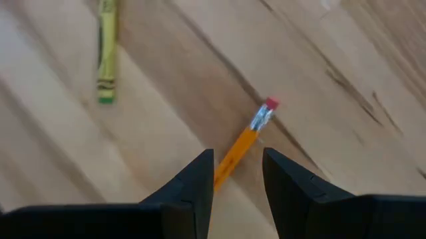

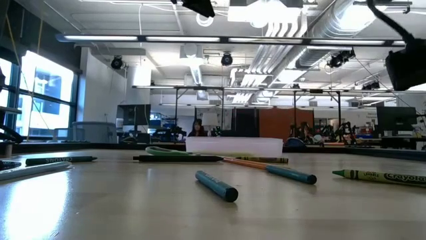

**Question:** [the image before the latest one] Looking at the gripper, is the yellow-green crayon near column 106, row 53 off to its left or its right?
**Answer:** left

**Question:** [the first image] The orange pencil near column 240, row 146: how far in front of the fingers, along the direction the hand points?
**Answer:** 1.4 centimeters

